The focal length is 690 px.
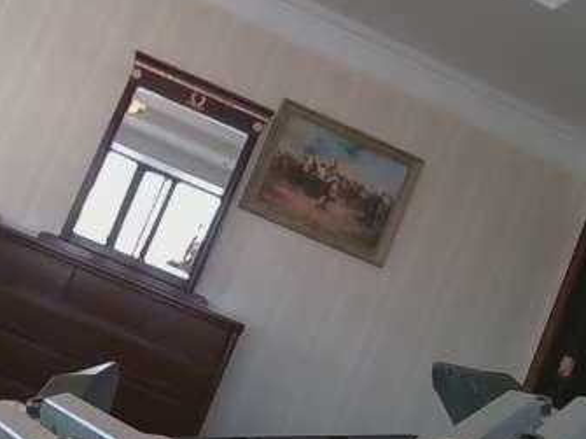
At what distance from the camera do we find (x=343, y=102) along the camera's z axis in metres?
3.600

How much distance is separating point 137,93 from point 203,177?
1.728 feet

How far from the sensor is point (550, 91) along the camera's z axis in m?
3.501

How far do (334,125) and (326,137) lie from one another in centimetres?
7.9

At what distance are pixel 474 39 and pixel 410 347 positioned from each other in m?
1.556

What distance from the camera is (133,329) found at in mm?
2879

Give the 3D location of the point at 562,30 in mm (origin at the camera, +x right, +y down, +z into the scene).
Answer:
(1103, -778, 2915)

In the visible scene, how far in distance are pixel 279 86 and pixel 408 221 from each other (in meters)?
0.967

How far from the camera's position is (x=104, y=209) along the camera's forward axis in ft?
10.807

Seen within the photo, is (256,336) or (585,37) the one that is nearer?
(585,37)

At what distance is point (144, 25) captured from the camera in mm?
3410

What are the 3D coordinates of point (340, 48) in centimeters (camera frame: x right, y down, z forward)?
(24.0, -89.0, 360.5)

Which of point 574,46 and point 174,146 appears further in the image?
point 174,146

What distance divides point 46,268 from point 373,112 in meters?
1.825

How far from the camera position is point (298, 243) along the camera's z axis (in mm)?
3523

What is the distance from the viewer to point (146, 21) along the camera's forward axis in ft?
11.197

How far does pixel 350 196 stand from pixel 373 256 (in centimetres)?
32.8

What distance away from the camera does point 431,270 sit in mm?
3656

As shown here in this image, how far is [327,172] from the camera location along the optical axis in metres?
3.561

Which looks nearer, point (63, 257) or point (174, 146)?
point (63, 257)

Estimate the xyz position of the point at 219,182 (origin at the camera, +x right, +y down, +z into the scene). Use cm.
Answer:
(-36.8, -18.3, 341.9)

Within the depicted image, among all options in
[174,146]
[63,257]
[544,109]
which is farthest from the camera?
[544,109]

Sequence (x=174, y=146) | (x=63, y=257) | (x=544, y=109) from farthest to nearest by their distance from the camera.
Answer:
(x=544, y=109) → (x=174, y=146) → (x=63, y=257)
